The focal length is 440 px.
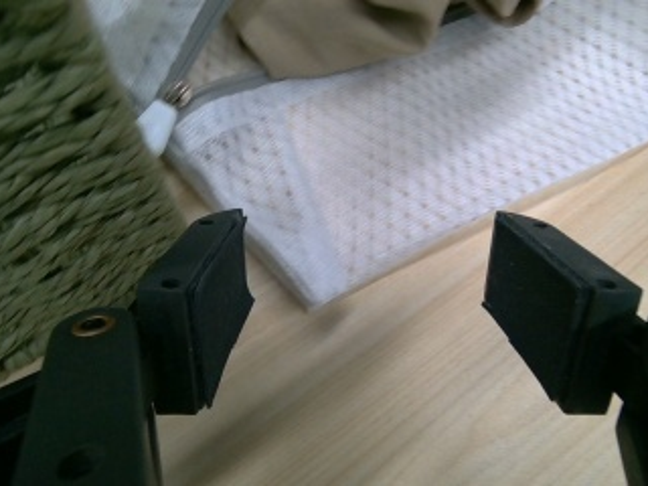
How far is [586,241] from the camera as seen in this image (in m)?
0.15

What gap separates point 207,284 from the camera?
75 mm

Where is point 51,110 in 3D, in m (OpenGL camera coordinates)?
(-0.040, 0.019, -0.065)

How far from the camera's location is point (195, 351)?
0.07 meters

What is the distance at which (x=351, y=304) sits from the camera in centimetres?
13.6

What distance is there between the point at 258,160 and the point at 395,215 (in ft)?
0.16

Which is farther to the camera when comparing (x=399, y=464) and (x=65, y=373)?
(x=399, y=464)

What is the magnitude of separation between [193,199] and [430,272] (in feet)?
0.27

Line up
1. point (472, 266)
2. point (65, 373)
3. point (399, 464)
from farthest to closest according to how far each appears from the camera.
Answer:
point (472, 266)
point (399, 464)
point (65, 373)

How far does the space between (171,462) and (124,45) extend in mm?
118

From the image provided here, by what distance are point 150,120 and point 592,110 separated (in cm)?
15.7

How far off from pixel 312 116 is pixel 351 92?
0.02 metres

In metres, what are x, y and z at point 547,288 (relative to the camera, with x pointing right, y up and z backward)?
(0.041, -0.008, -0.078)

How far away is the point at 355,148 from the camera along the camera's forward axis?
0.15m

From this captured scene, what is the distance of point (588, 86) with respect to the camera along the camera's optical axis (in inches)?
6.61

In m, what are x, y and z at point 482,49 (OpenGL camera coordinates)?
(0.063, 0.077, -0.171)

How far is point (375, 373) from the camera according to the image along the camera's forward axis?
0.13 m

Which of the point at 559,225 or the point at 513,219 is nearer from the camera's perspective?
the point at 513,219

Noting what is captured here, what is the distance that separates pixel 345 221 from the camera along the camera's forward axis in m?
0.14

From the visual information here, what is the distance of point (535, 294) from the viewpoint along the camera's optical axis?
0.08 metres

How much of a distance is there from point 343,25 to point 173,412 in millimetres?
123

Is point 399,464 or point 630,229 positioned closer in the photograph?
point 399,464

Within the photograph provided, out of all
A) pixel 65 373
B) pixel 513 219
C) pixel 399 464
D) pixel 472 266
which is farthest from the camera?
pixel 472 266
